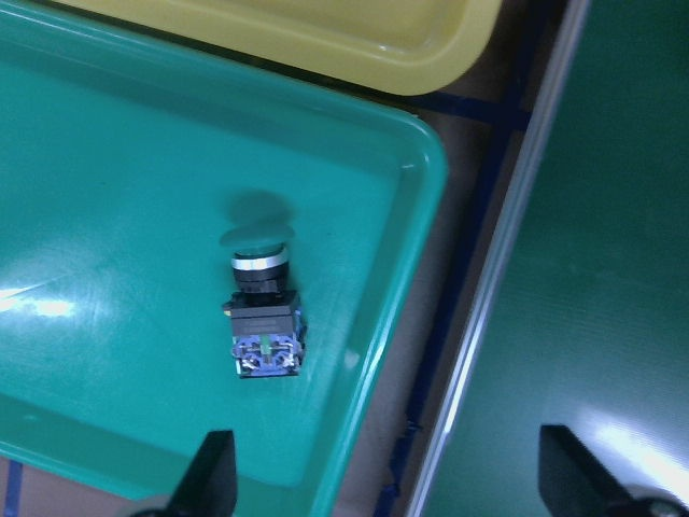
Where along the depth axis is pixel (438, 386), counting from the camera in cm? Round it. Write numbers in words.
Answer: Twenty-eight centimetres.
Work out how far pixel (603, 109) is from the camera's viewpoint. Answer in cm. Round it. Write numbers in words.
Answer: Twenty-three centimetres.
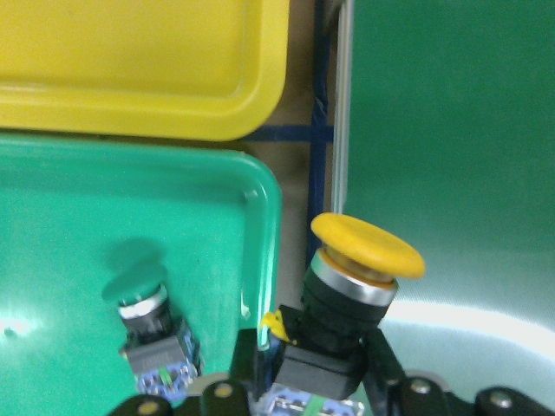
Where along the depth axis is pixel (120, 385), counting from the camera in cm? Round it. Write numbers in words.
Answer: Twenty-seven centimetres.
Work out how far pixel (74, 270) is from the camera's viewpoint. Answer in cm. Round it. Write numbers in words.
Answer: Twenty-five centimetres.
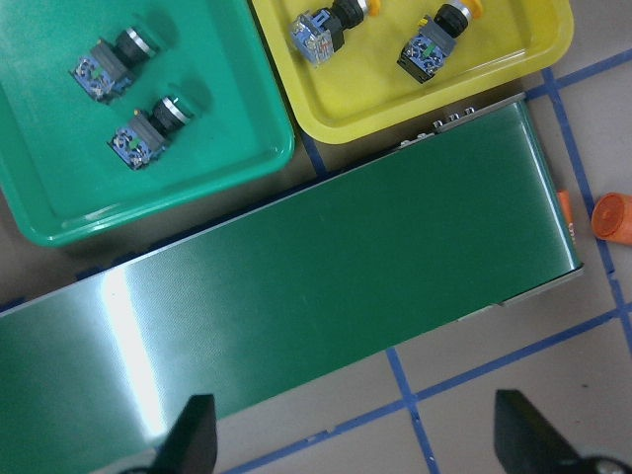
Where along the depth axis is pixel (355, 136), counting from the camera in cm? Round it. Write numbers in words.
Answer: Forty centimetres.
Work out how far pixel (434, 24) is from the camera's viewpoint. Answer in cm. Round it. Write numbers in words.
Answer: Forty centimetres.
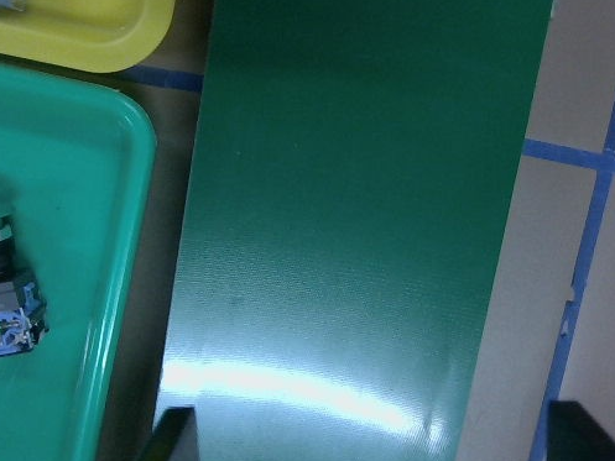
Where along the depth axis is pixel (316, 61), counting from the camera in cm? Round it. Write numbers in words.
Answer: Twenty-six centimetres.
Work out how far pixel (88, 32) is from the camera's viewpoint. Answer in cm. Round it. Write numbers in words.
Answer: Thirty centimetres.
